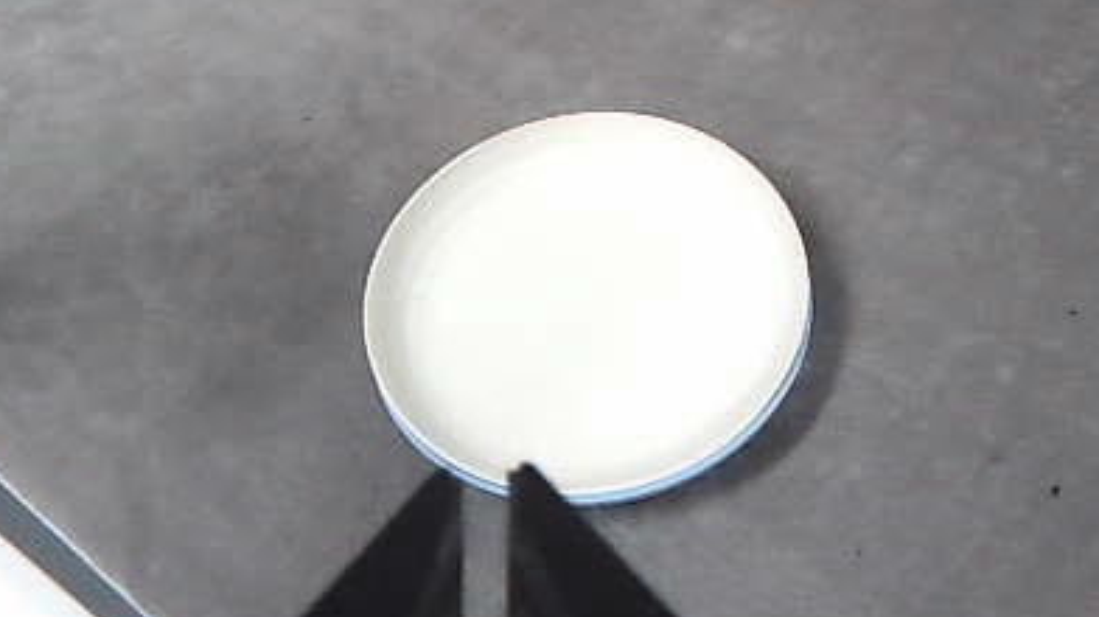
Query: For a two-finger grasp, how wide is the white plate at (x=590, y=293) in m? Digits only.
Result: 0.203
